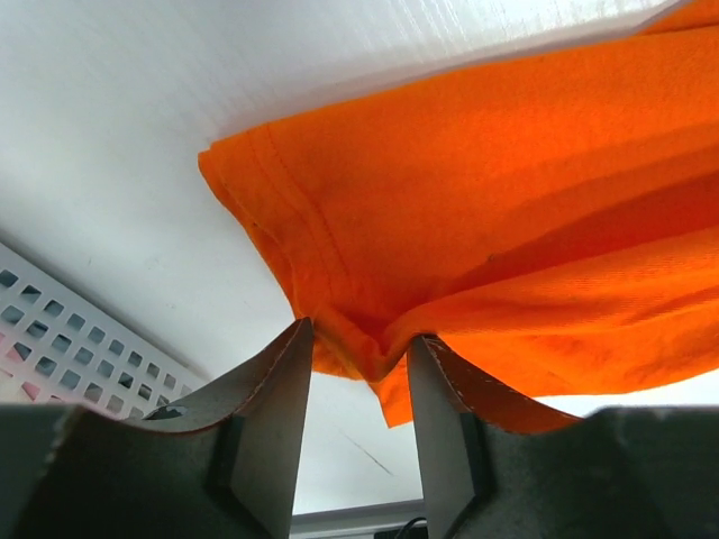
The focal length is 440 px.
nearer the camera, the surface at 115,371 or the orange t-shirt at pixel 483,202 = The orange t-shirt at pixel 483,202.
